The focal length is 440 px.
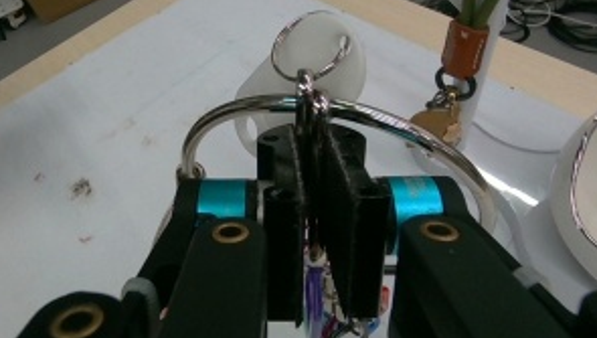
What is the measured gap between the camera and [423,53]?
0.447 metres

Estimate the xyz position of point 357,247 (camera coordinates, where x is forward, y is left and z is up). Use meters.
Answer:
(0.082, -0.010, -0.014)

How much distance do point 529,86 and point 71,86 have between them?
18.64 inches

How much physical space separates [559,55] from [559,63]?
40.78 inches

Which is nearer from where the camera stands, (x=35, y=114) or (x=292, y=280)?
(x=292, y=280)

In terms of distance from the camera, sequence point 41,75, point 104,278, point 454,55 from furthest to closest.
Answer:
point 41,75, point 104,278, point 454,55

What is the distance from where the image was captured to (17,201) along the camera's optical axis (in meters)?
0.385

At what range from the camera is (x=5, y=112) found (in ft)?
1.503

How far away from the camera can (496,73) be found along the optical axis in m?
0.436

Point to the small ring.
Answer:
(314, 45)

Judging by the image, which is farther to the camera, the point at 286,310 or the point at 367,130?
the point at 367,130

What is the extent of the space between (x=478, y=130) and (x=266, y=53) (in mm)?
227

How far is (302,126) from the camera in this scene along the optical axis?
114mm

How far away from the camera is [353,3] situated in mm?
531

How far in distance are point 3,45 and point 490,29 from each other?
1.924 metres

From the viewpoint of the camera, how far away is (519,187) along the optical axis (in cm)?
33.6

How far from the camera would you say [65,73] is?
0.487 m

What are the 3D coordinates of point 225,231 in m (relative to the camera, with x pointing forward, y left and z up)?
(0.070, 0.012, -0.010)
